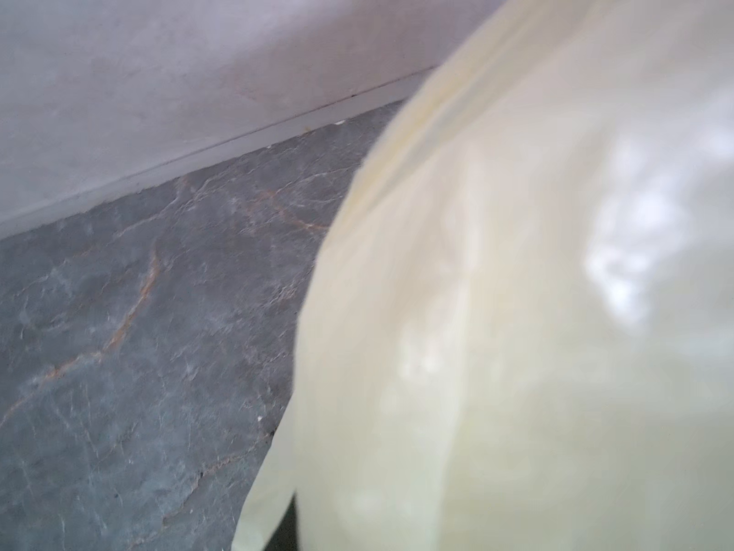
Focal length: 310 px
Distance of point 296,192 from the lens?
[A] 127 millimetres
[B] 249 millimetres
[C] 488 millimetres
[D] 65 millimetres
[B]
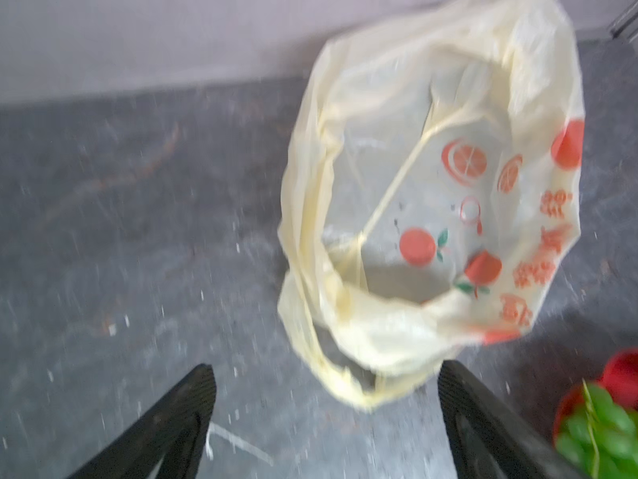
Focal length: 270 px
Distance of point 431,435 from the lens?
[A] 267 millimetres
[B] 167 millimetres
[A]
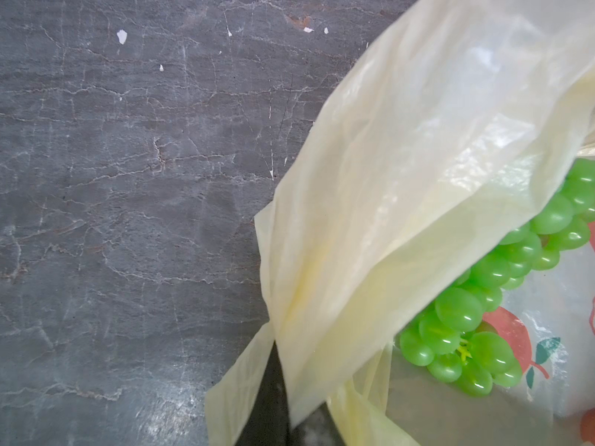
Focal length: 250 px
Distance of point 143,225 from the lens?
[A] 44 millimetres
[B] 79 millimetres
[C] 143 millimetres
[C]
